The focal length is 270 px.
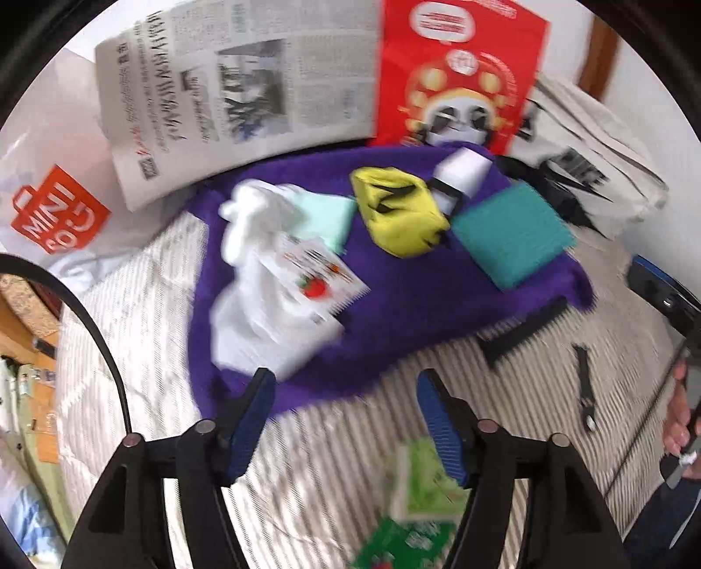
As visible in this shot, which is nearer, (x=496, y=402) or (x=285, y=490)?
(x=285, y=490)

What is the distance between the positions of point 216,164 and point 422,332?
23.0cm

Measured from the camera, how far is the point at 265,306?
0.160m

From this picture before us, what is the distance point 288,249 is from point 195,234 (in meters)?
0.128

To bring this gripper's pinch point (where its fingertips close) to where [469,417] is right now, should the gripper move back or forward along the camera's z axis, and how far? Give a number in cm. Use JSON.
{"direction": "back", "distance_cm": 5.3}

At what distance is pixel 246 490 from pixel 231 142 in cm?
29.4

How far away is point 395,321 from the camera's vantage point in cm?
20.3

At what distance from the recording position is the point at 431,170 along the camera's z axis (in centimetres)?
28.6

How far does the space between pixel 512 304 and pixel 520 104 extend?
29.7 centimetres

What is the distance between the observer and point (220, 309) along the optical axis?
0.159m

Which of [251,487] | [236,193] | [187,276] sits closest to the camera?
[251,487]

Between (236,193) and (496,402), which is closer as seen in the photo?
(496,402)

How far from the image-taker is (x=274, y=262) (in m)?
0.182

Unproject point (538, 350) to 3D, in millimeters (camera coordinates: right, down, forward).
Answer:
(176, 43, 198)

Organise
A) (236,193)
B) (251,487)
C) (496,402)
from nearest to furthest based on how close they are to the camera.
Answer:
(251,487) < (496,402) < (236,193)

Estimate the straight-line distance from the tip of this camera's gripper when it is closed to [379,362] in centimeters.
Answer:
4.3

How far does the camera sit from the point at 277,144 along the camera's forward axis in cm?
23.2

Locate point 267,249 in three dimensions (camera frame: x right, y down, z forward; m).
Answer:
(-0.058, -0.040, 0.191)

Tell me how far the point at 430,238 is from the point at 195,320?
189 millimetres

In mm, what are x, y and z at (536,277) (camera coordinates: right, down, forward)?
(175, -24, 201)

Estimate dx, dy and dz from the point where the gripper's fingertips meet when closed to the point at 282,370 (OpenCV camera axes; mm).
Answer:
(-35, 2, 12)

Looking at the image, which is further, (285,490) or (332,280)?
(332,280)

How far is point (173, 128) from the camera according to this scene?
0.163 m

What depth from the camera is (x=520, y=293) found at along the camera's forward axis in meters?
0.182

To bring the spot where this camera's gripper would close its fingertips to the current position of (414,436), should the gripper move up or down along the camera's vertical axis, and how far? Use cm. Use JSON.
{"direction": "down", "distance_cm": 5.8}

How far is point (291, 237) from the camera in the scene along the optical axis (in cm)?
21.3

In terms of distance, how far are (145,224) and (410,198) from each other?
0.272 meters
